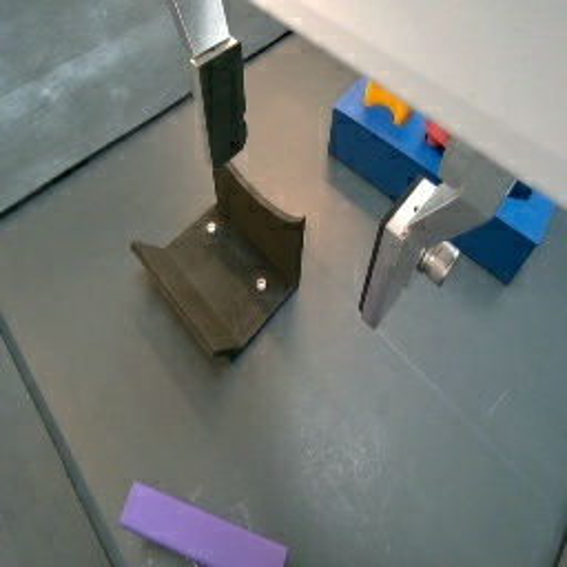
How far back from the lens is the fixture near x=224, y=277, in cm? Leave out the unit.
33.9
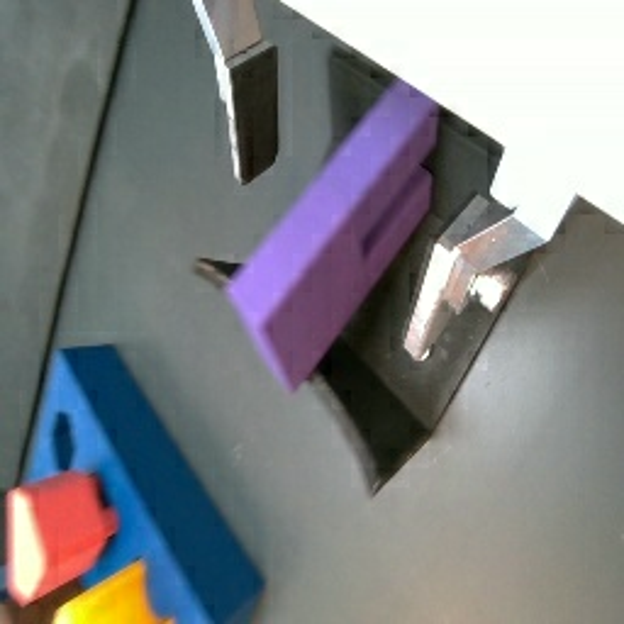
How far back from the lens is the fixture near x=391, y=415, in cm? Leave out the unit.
18.4
